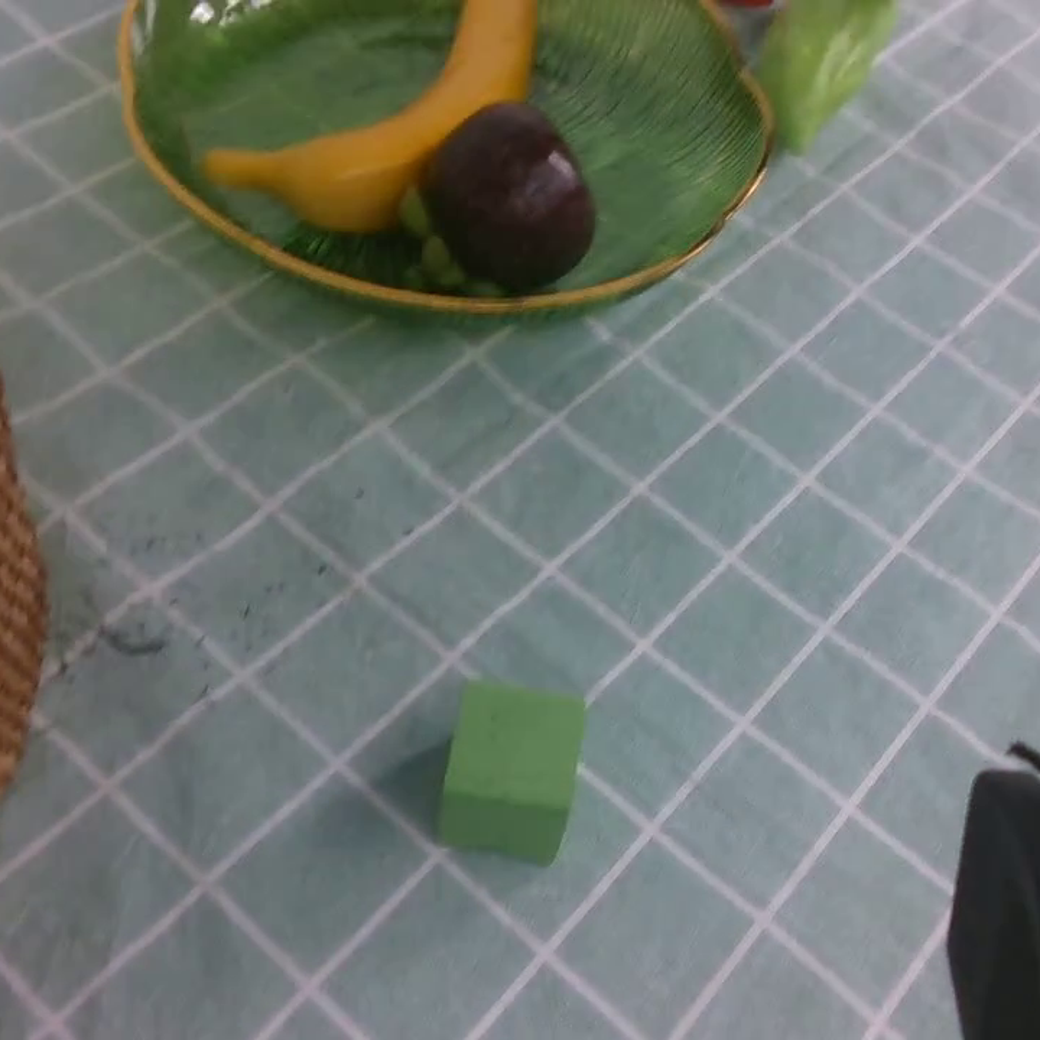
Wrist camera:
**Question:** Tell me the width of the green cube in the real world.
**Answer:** 0.036 m

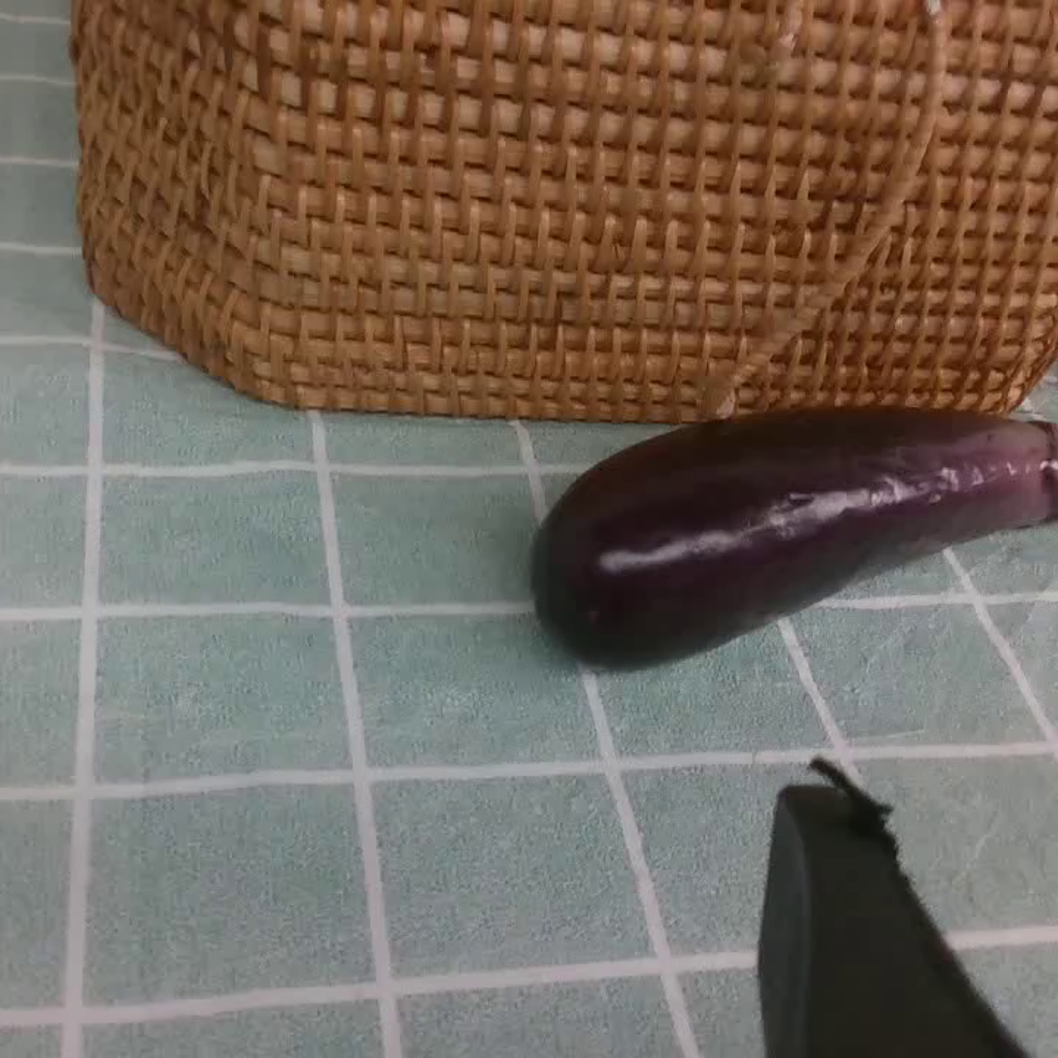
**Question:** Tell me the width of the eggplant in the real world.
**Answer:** 0.039 m

